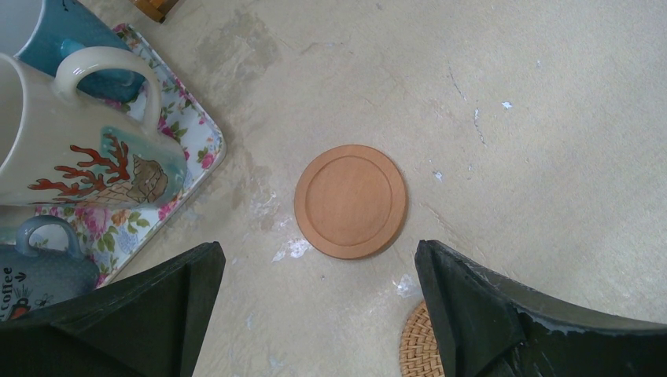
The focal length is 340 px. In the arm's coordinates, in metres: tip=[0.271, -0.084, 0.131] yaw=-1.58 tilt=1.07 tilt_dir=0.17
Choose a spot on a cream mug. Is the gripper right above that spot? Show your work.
Cream mug: pixel (84, 157)
Where the gripper would land: (374, 254)
Error right in the image ≈ -0.169 m
Error up in the image ≈ 0.060 m
Image right, in the arm's axes = (cos(yaw), sin(yaw)) = (cos(-1.58), sin(-1.58)) = (-0.009, -1.000)
Image up, in the arm's axes = (-sin(yaw), cos(yaw)) = (1.000, -0.009)
Move = error right × image right + error up × image up = -0.169 × (-0.009, -1.000) + 0.060 × (1.000, -0.009) = (0.062, 0.168) m
Target = tip + move = (0.271, -0.084) + (0.062, 0.168) = (0.333, 0.084) m
Distance to move = √(0.062² + 0.168²) = 0.179 m
Lined up (within 0.02 m)? 0.179 ≥ 0.02, so no
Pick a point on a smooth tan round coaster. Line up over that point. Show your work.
Smooth tan round coaster: pixel (351, 198)
Where the gripper would land: (374, 254)
Error right in the image ≈ -0.016 m
Error up in the image ≈ 0.044 m
Image right, in the arm's axes = (cos(yaw), sin(yaw)) = (cos(-1.58), sin(-1.58)) = (-0.009, -1.000)
Image up, in the arm's axes = (-sin(yaw), cos(yaw)) = (1.000, -0.009)
Move = error right × image right + error up × image up = -0.016 × (-0.009, -1.000) + 0.044 × (1.000, -0.009) = (0.044, 0.016) m
Target = tip + move = (0.271, -0.084) + (0.044, 0.016) = (0.315, -0.068) m
Distance to move = √(0.044² + 0.016²) = 0.047 m
Already lined up (within 0.02 m)? 0.047 ≥ 0.02, so no
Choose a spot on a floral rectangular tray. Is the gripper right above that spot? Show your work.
Floral rectangular tray: pixel (114, 232)
Where the gripper would land: (374, 254)
Error right in the image ≈ -0.258 m
Error up in the image ≈ 0.023 m
Image right, in the arm's axes = (cos(yaw), sin(yaw)) = (cos(-1.58), sin(-1.58)) = (-0.009, -1.000)
Image up, in the arm's axes = (-sin(yaw), cos(yaw)) = (1.000, -0.009)
Move = error right × image right + error up × image up = -0.258 × (-0.009, -1.000) + 0.023 × (1.000, -0.009) = (0.025, 0.258) m
Target = tip + move = (0.271, -0.084) + (0.025, 0.258) = (0.296, 0.174) m
Distance to move = √(0.025² + 0.258²) = 0.259 m
Lined up (within 0.02 m)? 0.259 ≥ 0.02, so no
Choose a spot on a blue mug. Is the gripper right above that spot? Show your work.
Blue mug: pixel (49, 27)
Where the gripper would land: (374, 254)
Error right in the image ≈ -0.224 m
Error up in the image ≈ 0.168 m
Image right, in the arm's axes = (cos(yaw), sin(yaw)) = (cos(-1.58), sin(-1.58)) = (-0.009, -1.000)
Image up, in the arm's axes = (-sin(yaw), cos(yaw)) = (1.000, -0.009)
Move = error right × image right + error up × image up = -0.224 × (-0.009, -1.000) + 0.168 × (1.000, -0.009) = (0.170, 0.222) m
Target = tip + move = (0.271, -0.084) + (0.170, 0.222) = (0.441, 0.138) m
Distance to move = √(0.170² + 0.222²) = 0.280 m
Lined up (within 0.02 m)? 0.280 ≥ 0.02, so no
